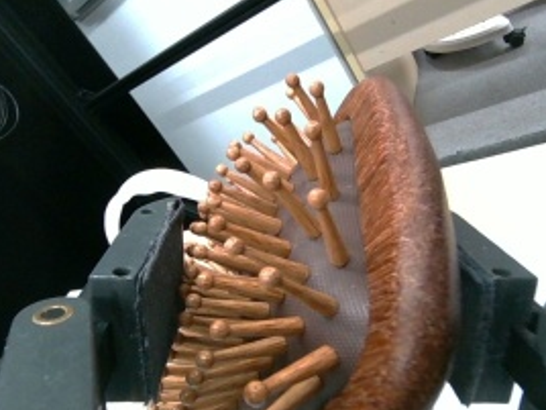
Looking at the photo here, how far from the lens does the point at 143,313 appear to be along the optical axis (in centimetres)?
7.7

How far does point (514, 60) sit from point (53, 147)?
5.076ft

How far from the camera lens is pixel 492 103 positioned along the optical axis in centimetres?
142.8

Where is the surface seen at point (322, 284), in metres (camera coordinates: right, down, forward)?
(0.010, 0.016, 0.091)

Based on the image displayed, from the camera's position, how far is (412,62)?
175.6 cm

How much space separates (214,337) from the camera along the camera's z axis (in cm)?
8.8

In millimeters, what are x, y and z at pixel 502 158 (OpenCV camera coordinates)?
(169, -35, 334)

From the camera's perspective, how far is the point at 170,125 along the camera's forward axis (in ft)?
5.287

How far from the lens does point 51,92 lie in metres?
1.298

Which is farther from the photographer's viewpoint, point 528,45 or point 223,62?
point 528,45

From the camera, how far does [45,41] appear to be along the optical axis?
1.271 metres

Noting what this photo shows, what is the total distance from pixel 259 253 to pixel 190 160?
5.364 feet

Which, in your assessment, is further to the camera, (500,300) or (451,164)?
(451,164)

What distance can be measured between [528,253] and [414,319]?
0.673 feet

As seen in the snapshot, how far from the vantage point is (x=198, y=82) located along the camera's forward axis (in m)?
1.468

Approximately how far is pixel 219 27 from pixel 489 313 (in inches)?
40.34

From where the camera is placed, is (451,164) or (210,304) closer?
(210,304)

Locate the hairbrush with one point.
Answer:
[333,298]
